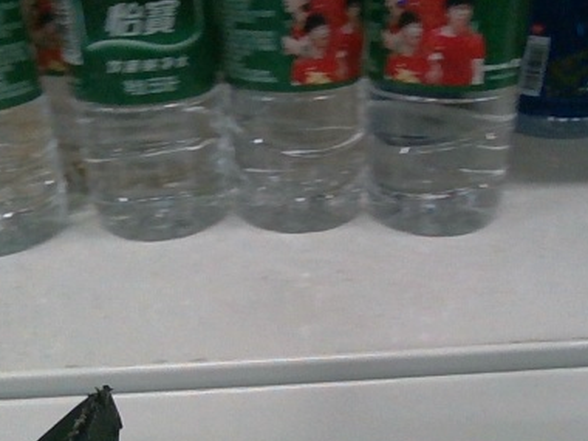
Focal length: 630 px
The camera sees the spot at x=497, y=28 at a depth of 23.0 cm.
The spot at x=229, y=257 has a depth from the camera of 25.8 cm.
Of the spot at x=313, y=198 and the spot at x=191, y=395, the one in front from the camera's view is the spot at x=191, y=395.
